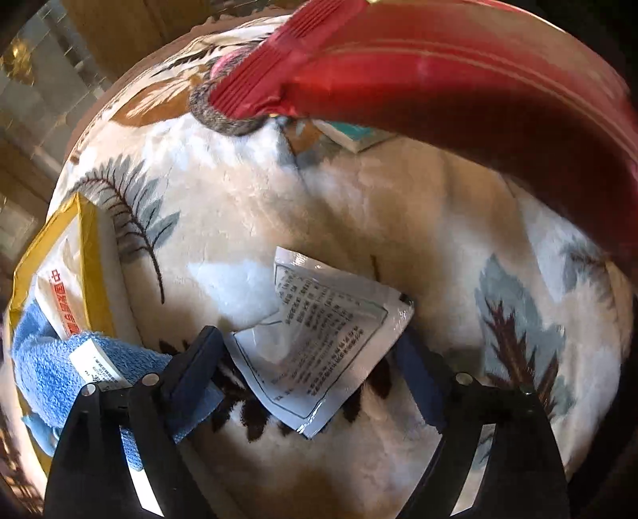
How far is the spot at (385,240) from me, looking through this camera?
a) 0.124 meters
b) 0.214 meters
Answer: a
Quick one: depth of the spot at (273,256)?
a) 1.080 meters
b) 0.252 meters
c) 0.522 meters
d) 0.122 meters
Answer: d
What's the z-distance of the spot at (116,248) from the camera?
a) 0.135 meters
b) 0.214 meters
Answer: a
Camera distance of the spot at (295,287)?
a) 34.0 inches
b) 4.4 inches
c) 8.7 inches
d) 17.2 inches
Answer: b
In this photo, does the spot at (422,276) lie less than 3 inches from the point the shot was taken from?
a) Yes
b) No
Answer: b
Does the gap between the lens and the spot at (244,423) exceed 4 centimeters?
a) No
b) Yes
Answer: b
